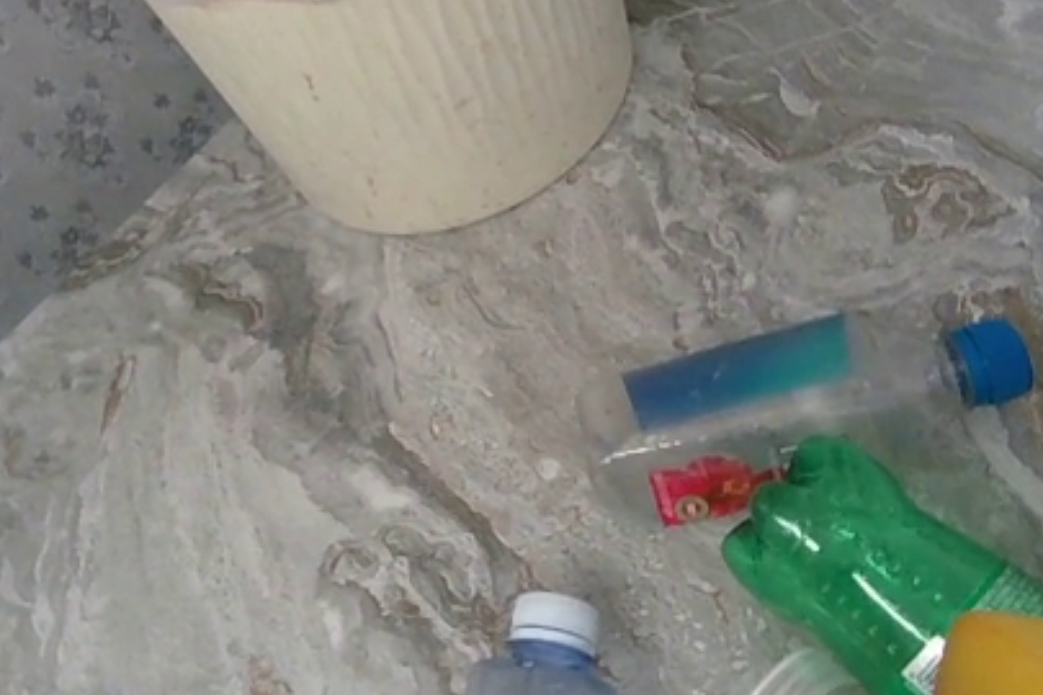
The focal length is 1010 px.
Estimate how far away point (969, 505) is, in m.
0.372
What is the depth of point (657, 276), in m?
0.485
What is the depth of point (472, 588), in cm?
42.3
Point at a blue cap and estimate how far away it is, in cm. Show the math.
Position in the image: (987, 351)
Edges: (979, 320), (1005, 404)
Apparent size = sqrt((1005 - 979)^2 + (404 - 320)^2) = 88 px
Actual size ≈ 3.1 cm
Depth = focal length * actual size / apparent size = 1010 * 3.1 / 88 = 35.6 cm
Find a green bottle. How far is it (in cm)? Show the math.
Position in the image: (838, 552)
Edges: (834, 652), (941, 527)
Apparent size = sqrt((941 - 834)^2 + (652 - 527)^2) = 165 px
Actual size ≈ 5.2 cm
Depth = focal length * actual size / apparent size = 1010 * 5.2 / 165 = 31.8 cm
